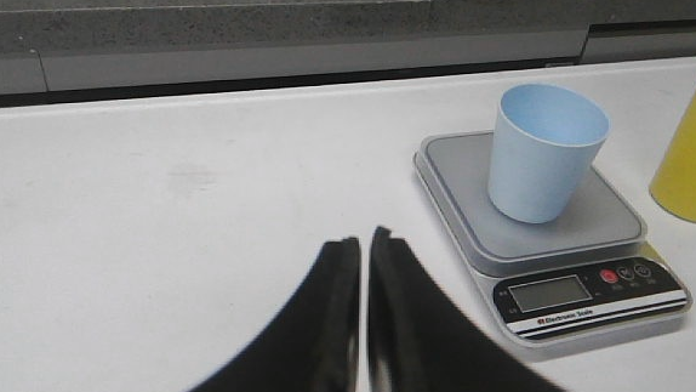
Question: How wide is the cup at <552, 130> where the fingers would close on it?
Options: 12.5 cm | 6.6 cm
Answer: 6.6 cm

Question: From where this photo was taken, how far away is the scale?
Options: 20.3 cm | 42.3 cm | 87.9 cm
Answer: 42.3 cm

